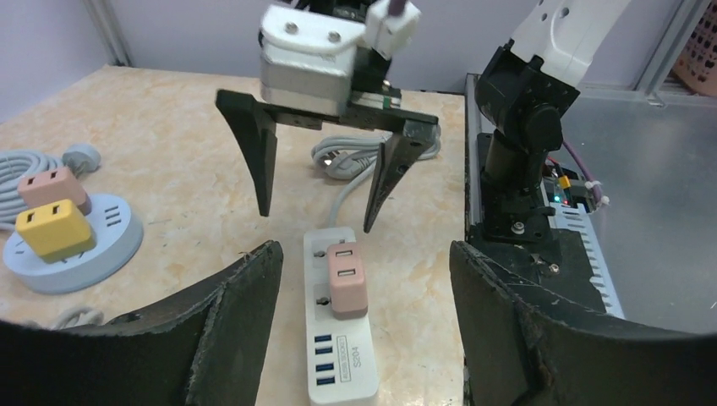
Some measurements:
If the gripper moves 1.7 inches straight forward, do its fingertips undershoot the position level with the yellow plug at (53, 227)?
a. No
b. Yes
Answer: b
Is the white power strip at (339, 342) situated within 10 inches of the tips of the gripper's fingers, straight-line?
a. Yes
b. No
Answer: a
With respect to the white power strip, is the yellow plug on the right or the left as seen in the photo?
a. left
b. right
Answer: a
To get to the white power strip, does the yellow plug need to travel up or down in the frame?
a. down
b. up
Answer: a
